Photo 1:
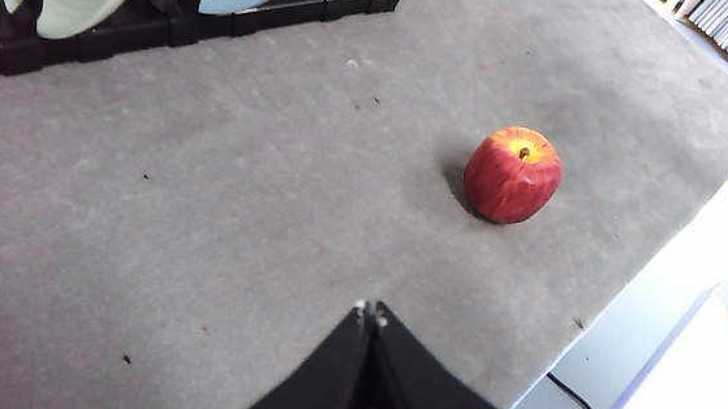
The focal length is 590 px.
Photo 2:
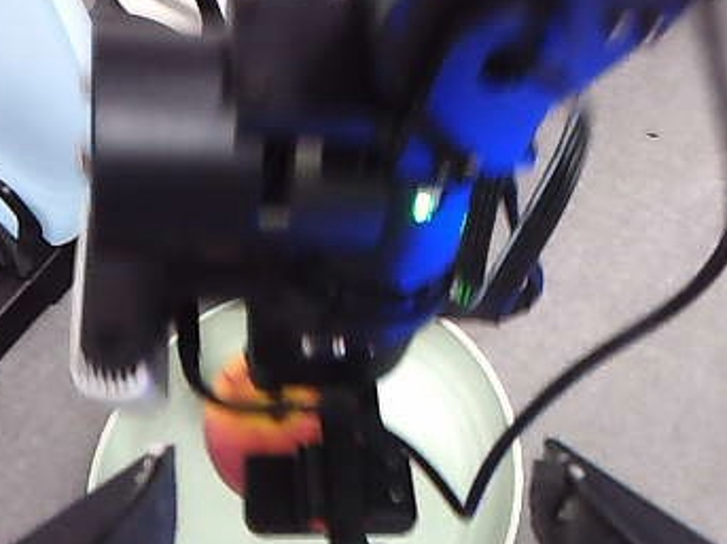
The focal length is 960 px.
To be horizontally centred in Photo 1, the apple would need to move left.
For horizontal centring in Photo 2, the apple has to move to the right.
